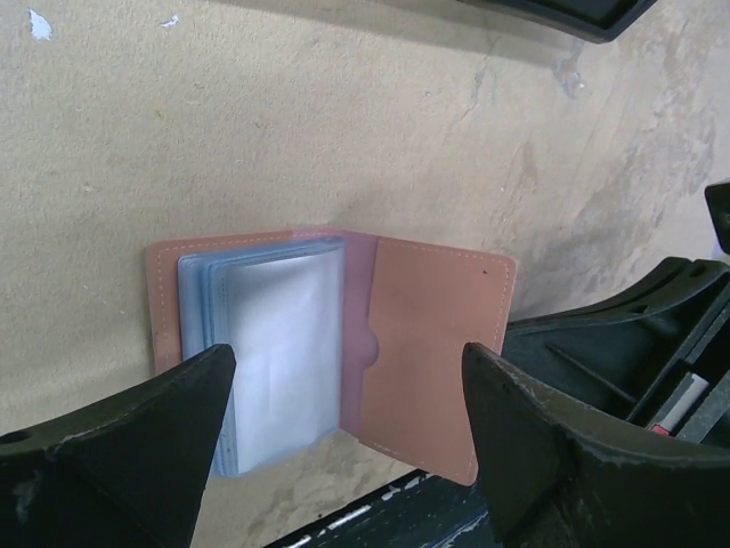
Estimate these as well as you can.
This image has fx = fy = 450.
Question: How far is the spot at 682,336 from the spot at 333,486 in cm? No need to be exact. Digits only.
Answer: 19

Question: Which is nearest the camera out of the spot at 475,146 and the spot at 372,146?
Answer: spot at 372,146

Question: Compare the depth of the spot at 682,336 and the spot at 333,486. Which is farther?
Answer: spot at 333,486

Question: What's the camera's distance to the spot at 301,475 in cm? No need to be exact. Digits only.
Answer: 23

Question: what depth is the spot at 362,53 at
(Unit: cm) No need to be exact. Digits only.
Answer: 19

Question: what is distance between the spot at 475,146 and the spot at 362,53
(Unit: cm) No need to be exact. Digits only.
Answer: 9

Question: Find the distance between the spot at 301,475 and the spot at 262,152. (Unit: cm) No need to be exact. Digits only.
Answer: 16

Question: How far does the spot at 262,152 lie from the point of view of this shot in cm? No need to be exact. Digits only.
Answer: 18

